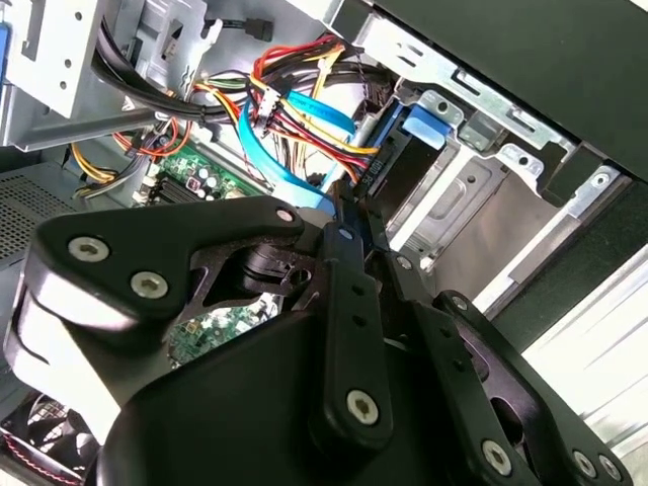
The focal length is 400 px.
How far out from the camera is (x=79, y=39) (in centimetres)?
16.2

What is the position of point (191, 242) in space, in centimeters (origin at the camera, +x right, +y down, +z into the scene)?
(-2.8, 0.0, 8.5)

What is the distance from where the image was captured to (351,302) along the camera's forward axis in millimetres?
89

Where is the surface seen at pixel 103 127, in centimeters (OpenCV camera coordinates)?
(-14.1, -7.3, 25.5)

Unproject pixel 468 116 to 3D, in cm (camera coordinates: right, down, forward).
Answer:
(5.4, -4.6, 14.8)

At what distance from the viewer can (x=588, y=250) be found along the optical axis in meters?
0.138

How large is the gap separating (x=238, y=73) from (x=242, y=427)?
27.6 centimetres

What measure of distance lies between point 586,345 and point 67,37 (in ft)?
1.357

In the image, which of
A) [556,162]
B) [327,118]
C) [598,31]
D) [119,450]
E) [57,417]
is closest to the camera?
[119,450]

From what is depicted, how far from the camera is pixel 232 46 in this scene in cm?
30.3

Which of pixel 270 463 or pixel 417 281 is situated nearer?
pixel 270 463

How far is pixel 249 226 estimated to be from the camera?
0.327ft

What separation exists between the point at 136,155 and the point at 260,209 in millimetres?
271

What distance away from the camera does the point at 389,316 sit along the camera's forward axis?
111mm

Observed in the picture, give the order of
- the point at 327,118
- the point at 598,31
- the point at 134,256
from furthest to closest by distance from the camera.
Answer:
the point at 327,118 → the point at 598,31 → the point at 134,256

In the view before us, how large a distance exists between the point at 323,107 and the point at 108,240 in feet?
0.471

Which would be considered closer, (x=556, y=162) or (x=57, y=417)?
(x=556, y=162)

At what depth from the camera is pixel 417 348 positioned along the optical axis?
91mm

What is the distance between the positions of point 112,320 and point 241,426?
28 mm

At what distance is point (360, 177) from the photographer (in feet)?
0.535

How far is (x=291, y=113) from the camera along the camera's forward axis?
161mm

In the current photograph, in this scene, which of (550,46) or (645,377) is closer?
(550,46)
